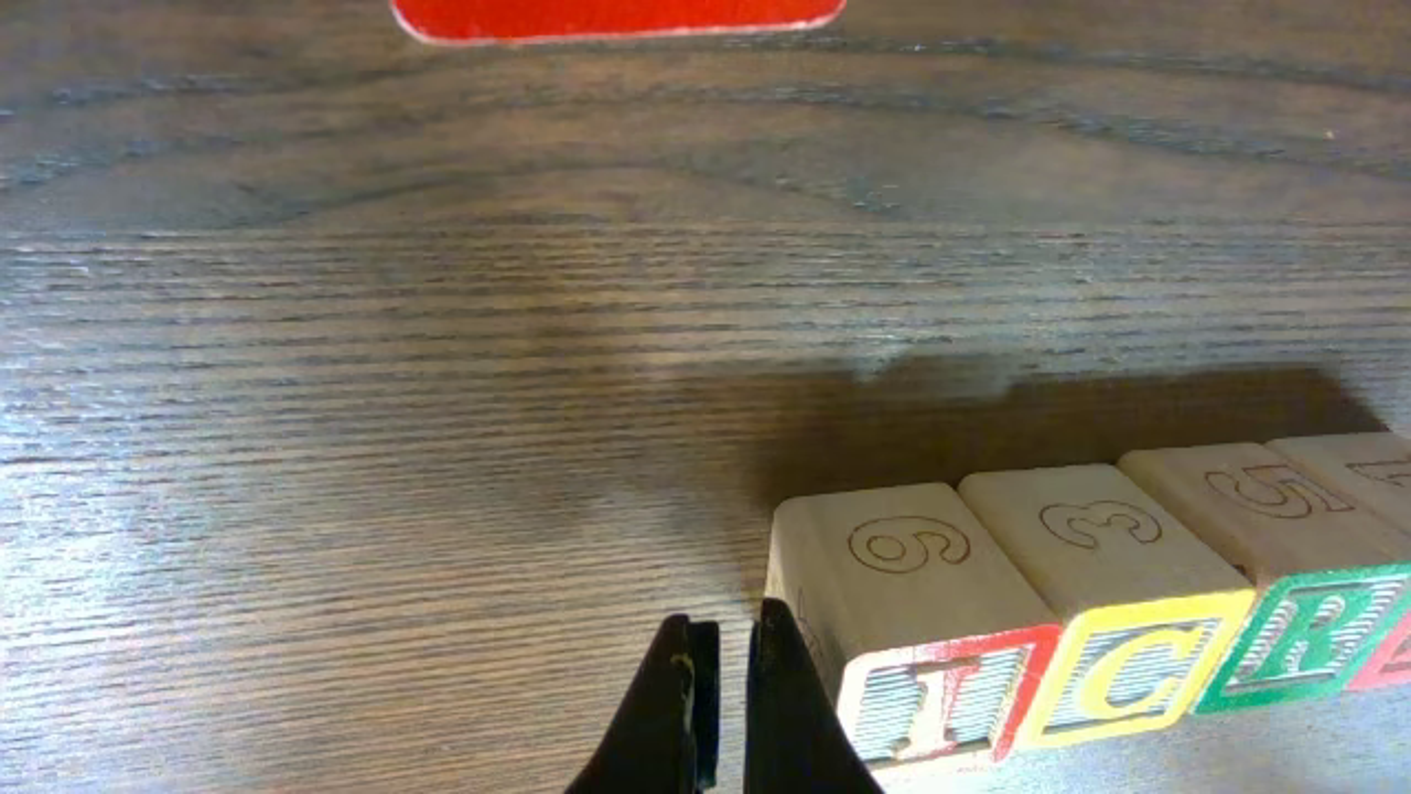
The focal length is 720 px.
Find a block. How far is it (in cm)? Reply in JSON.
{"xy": [1149, 598], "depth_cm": 9.4}
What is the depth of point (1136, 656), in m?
0.10
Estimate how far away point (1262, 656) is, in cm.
10.7
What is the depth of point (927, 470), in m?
0.12
